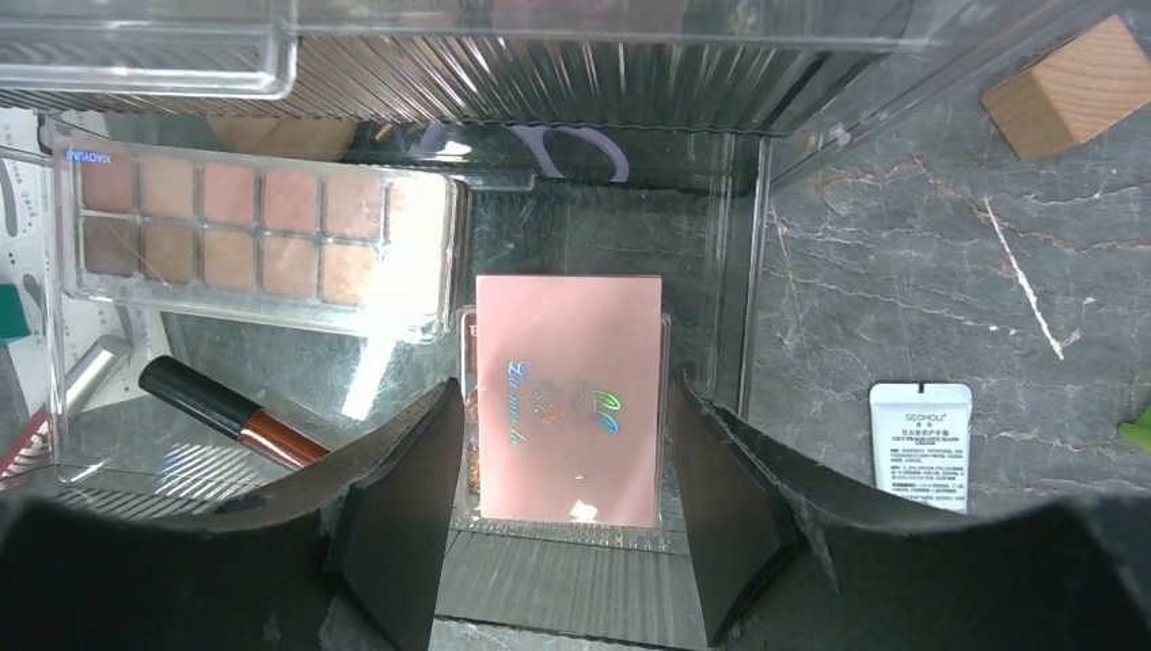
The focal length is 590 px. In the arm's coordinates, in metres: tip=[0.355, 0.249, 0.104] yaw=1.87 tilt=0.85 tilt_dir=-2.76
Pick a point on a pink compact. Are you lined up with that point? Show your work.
Pink compact: pixel (569, 349)
Going straight down, the gripper lands at: (572, 384)
Offset right in the image ≈ -0.001 m
Offset up in the image ≈ 0.010 m
Image right, in the arm's axes = (cos(yaw), sin(yaw)) = (cos(1.87), sin(1.87)) = (-0.295, 0.956)
Image up, in the arm's axes = (-sin(yaw), cos(yaw)) = (-0.956, -0.295)
Move = offset right × image right + offset up × image up = -0.001 × (-0.295, 0.956) + 0.010 × (-0.956, -0.295) = (-0.009, -0.004) m
Target = tip + move = (0.355, 0.249) + (-0.009, -0.004) = (0.346, 0.245) m
Length of the move = √((-0.009)² + (-0.004)²) = 0.010 m
Lined up (within 0.02 m)? 0.010 < 0.02, so yes
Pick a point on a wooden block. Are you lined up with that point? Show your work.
Wooden block: pixel (1060, 102)
Going straight down, the gripper lands at: (572, 384)
Offset right in the image ≈ 0.156 m
Offset up in the image ≈ 0.089 m
Image right, in the arm's axes = (cos(yaw), sin(yaw)) = (cos(1.87), sin(1.87)) = (-0.295, 0.956)
Image up, in the arm's axes = (-sin(yaw), cos(yaw)) = (-0.956, -0.295)
Move = offset right × image right + offset up × image up = 0.156 × (-0.295, 0.956) + 0.089 × (-0.956, -0.295) = (-0.131, 0.123) m
Target = tip + move = (0.355, 0.249) + (-0.131, 0.123) = (0.224, 0.372) m
Length of the move = √((-0.131)² + 0.123²) = 0.180 m
Lined up (within 0.02 m)? 0.180 ≥ 0.02, so no
